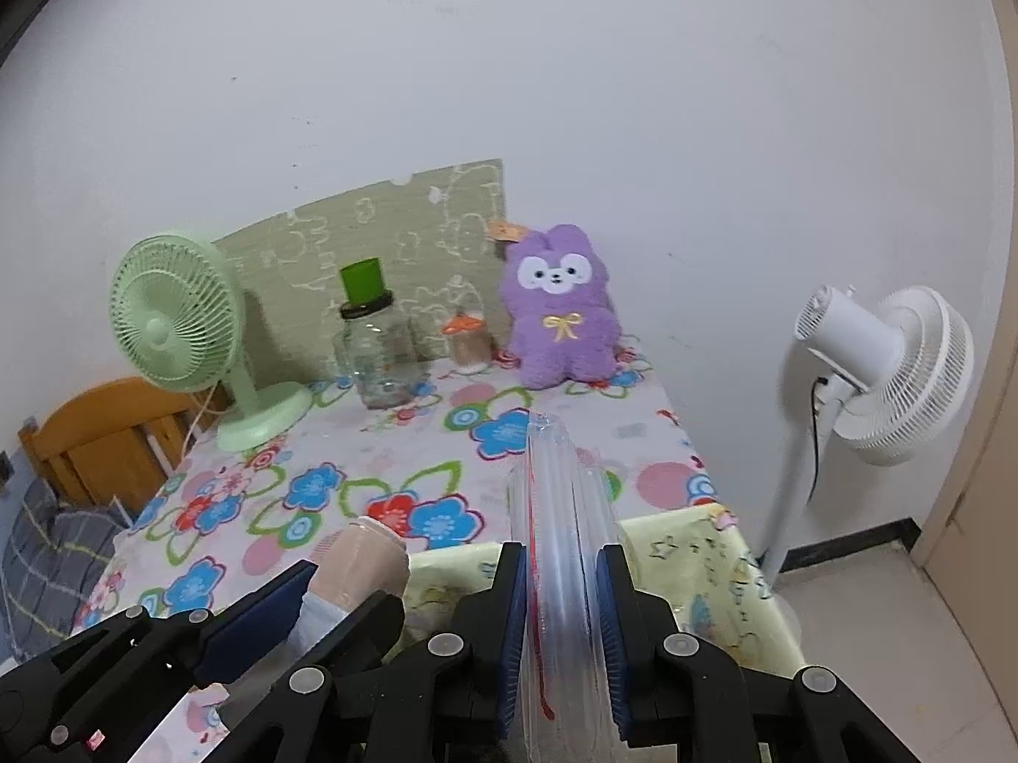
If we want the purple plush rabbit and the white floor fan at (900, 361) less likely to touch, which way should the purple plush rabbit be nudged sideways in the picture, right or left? Left.
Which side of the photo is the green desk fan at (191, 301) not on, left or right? Right.
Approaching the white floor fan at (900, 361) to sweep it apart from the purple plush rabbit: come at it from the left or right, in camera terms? Left.
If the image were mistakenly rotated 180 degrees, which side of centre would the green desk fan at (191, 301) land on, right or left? Right.
